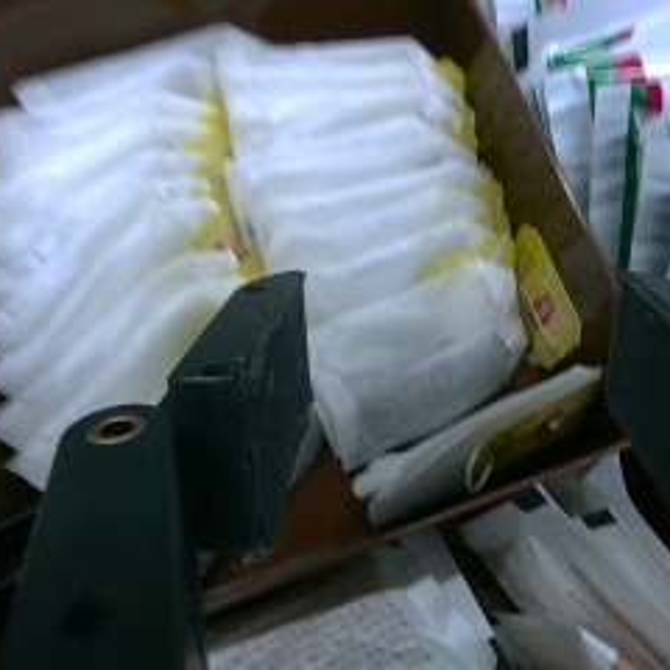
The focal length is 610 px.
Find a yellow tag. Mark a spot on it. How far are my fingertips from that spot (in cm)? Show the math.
Where the fingertips would meet: pixel (470, 375), depth ≈ 11.4 cm
Yellow tag: pixel (548, 311), depth ≈ 14.8 cm
Ahead = object depth - fingertip depth = 14.8 - 11.4 = 3.4 cm
Right of the fingertips ≈ 2.2 cm
Down from the fingertips ≈ -1.3 cm
Straight-line distance = sqrt(ahead^2 + right^2 + down^2) = sqrt(3.4^2 + 2.2^2 + (-1.3)^2) = 4.3 cm
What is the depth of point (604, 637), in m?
0.105
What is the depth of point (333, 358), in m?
0.133
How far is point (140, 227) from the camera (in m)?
0.132
